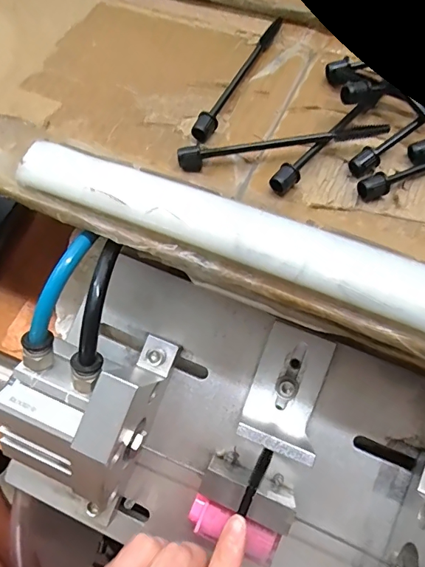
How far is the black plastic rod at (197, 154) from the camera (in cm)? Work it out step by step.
Endpoints: (176, 156), (389, 131)
Real size ≈ 10.5 cm
Apparent size = √((389 − 176)² + (156 − 131)²) = 214 px
Focal length ≈ 430 px
Distance = focal length × real size ÷ apparent size = 430 × 10.5 ÷ 214 = 21.1 cm
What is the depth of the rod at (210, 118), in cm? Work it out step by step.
Endpoints: (278, 17), (198, 143)
Real size ≈ 8.2 cm
Apparent size = √((278 − 198)² + (143 − 17)²) = 149 px
Distance = focal length × real size ÷ apparent size = 430 × 8.2 ÷ 149 = 23.7 cm
